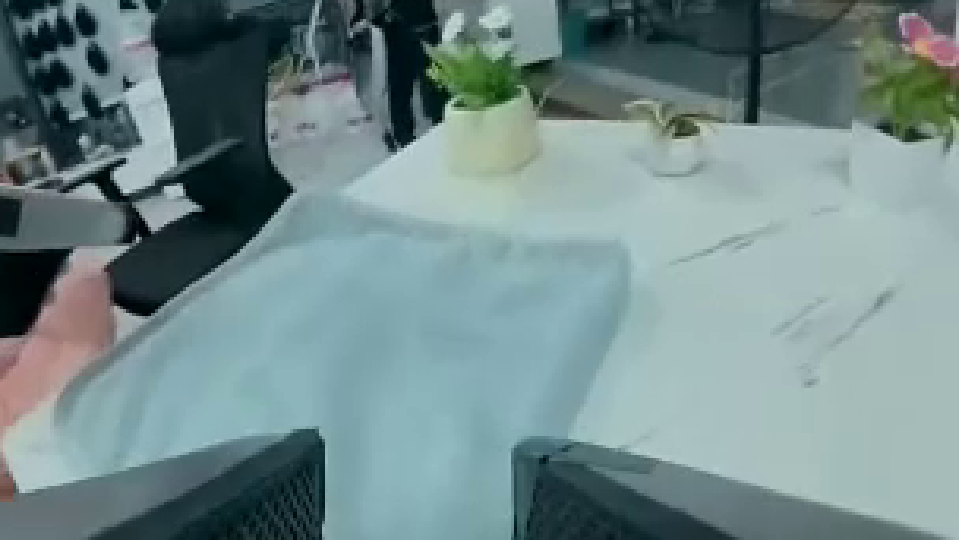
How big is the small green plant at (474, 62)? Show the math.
Real span ≈ 9.0 cm
Edge pixels: (469, 28), (481, 109)
Apparent span = √((481 − 469)² + (109 − 28)²) = 82 px
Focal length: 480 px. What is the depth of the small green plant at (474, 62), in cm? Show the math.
Distance from the camera = focal length × real span ÷ apparent span = 480 × 9.0 ÷ 82 = 52.7 cm
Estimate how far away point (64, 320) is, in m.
0.945
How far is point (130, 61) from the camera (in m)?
2.842
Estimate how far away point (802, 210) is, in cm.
34.1
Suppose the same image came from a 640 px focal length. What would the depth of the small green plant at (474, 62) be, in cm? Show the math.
Distance from the camera = focal length × real span ÷ apparent span = 640 × 9.0 ÷ 82 = 70.2 cm
